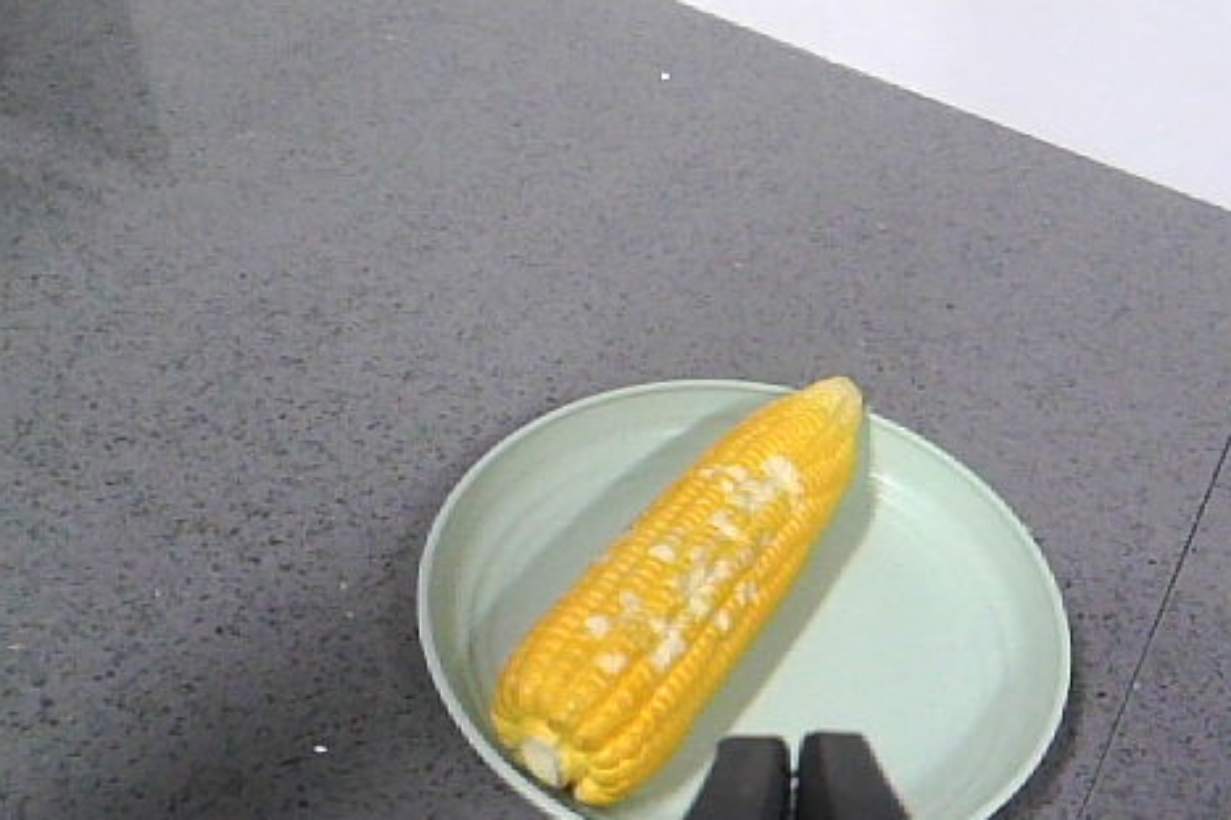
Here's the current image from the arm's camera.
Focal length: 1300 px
- What would you say the width of the corn cob is? Give it in mm.
- 46 millimeters
- which is deeper the corn cob or the mint-green plate
- The mint-green plate
